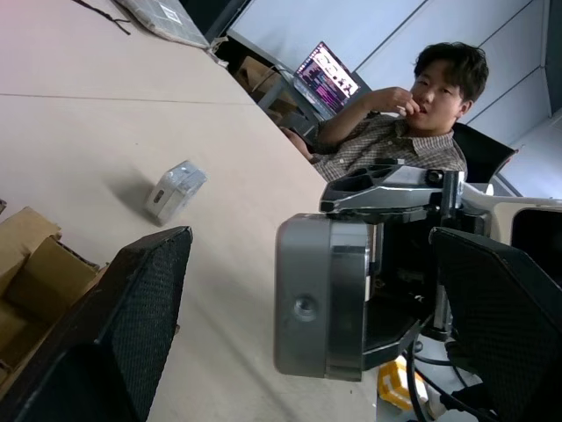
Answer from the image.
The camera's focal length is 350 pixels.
the surface at (96, 210) depth from viewpoint	0.23 metres
depth diff the surface at (187, 192) - the surface at (85, 226)	0.04 metres
estimated depth of the surface at (507, 335)	0.07 metres
the surface at (89, 180) vs the surface at (324, 283) nearer	The surface at (324, 283)
range to the surface at (154, 192)	0.26 metres
Distance (the surface at (507, 335), the surface at (89, 180))	0.26 metres
distance between the surface at (85, 226) and the surface at (324, 283)	0.19 metres
